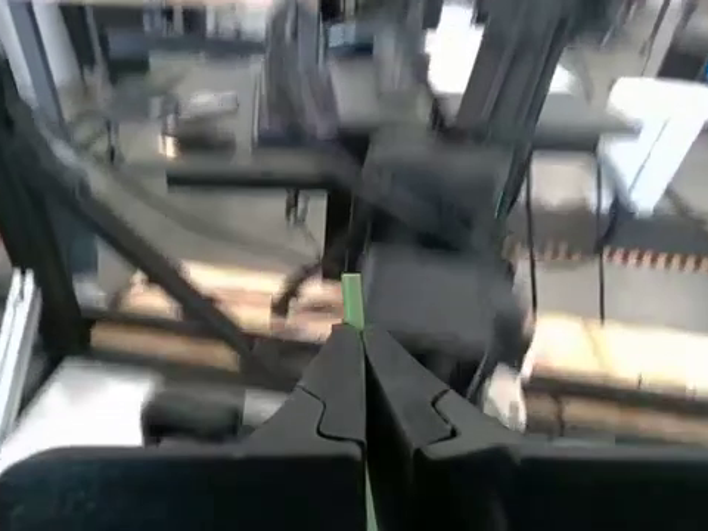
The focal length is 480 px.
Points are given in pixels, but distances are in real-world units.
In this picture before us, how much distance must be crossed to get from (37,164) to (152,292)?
0.784 ft

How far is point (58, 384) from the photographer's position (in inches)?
17.69

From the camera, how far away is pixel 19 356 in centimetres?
39.3

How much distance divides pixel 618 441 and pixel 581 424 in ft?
0.10

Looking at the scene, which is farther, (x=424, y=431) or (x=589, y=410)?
(x=589, y=410)

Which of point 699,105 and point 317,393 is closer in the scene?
point 317,393

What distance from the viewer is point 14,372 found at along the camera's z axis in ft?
1.28

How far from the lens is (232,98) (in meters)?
0.97

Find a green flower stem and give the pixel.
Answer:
(351,300)

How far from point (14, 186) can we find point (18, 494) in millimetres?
397

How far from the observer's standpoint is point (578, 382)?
1.598ft

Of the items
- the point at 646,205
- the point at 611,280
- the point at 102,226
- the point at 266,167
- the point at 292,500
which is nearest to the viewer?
the point at 292,500

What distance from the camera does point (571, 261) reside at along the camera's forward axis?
2.30 meters

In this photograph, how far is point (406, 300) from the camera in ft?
0.71

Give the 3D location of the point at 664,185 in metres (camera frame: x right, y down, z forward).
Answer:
(1.624, -0.423, 2.626)

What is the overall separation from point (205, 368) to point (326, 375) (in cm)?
42.3

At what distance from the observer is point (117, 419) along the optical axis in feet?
1.39

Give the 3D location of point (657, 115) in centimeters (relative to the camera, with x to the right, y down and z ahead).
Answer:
(146.2, -72.7, 242.1)
